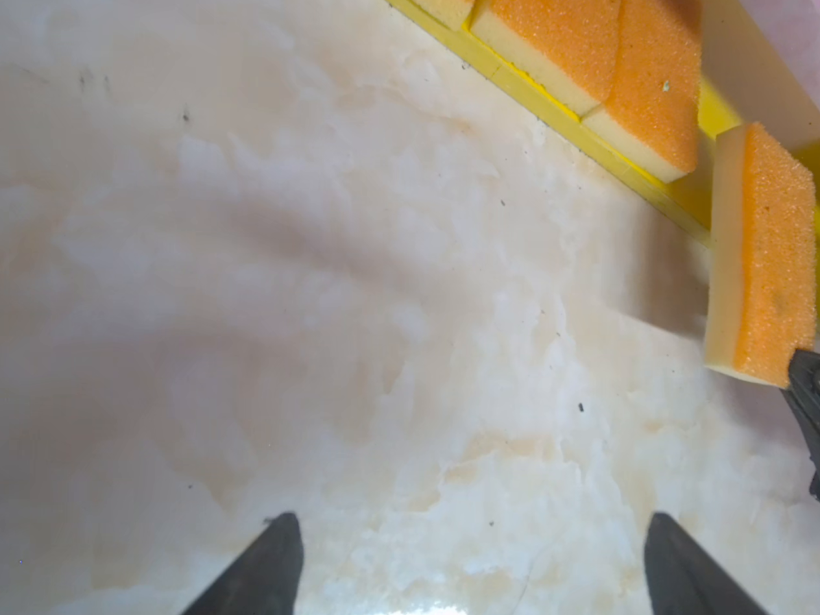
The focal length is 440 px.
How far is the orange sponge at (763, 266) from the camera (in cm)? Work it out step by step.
Physical size ~ 12.7 cm
Opposite edges: (757, 381), (770, 135)
Size in pixels = sqrt((770 - 757)**2 + (381 - 135)**2) = 246 px
Depth = focal length * physical size / size in pixels = 440 * 12.7 / 246 = 22.7 cm
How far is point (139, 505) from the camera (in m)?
0.118
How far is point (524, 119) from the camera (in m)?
0.216
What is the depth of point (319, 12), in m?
0.163
